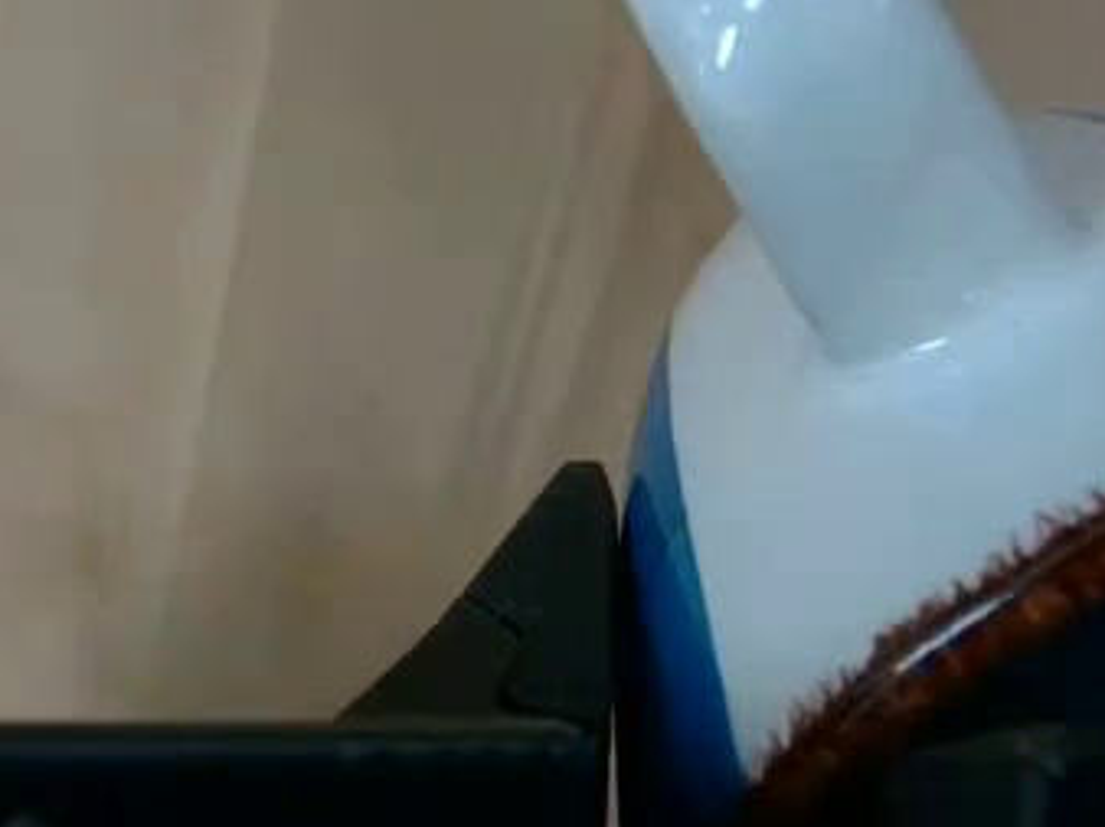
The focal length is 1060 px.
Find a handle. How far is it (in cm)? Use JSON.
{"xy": [805, 63], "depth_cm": 6.0}
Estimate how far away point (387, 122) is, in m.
0.174
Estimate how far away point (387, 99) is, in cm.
17.2
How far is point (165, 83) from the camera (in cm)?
17.4
